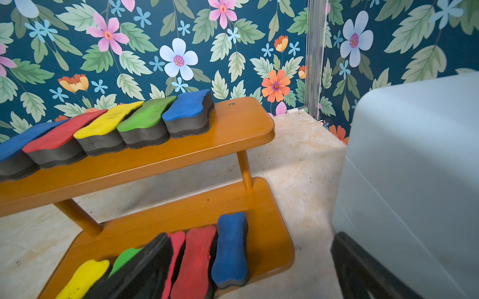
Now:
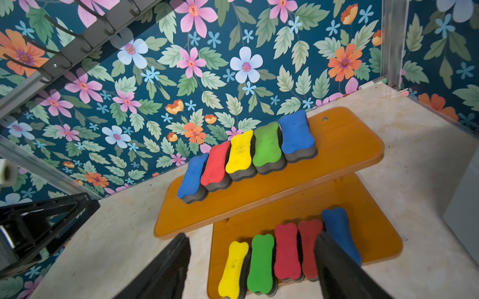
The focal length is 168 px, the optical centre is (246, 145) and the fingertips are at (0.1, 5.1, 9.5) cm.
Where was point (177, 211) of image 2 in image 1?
out of view
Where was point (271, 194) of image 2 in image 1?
[128, 168]
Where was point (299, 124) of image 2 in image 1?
[196, 97]
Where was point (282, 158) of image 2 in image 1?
[161, 127]
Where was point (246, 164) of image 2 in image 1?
[108, 129]
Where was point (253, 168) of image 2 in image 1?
[119, 137]
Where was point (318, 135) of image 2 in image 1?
[218, 116]
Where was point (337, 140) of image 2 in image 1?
[234, 121]
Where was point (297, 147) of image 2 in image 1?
[181, 114]
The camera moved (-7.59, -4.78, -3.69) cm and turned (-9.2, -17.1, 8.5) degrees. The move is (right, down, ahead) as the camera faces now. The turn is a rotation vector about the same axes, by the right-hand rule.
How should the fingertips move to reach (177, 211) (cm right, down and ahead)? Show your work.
In image 1: out of view, so can't triangulate
Depth: about 23.0 cm
Right of the camera: about -9.6 cm
Down from the camera: about 8.5 cm
Offset = (right, down, depth) - fingertips = (-9.6, 8.5, 23.0) - (0.1, 5.1, 9.5) = (-9.7, 3.4, 13.5) cm
Between the fingers? no
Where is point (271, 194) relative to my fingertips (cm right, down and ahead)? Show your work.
In image 1: (128, 168)
Lens distortion: small
With the camera's turn undone = (128, 168) rotated by (9.2, 17.1, -8.5) degrees = (194, 151)
Shift in x = 194 - 271 = -77 px
Pixels from centre = 194 - 246 = -52 px
Depth = (focal length * move right - pixels from centre * move ahead) / shift = (168 * (-7.59) - (-52) * (-3.69)) / (-77) = (-1275.12 - 191.88) / (-77) = -1467 / (-77) = 19.1 cm
Right of the camera: about 2.8 cm
Down from the camera: about 5.2 cm
Offset = (right, down, depth) - fingertips = (2.8, 5.2, 19.1) - (0.1, 5.1, 9.5) = (2.7, 0.1, 9.6) cm
Between the fingers? no
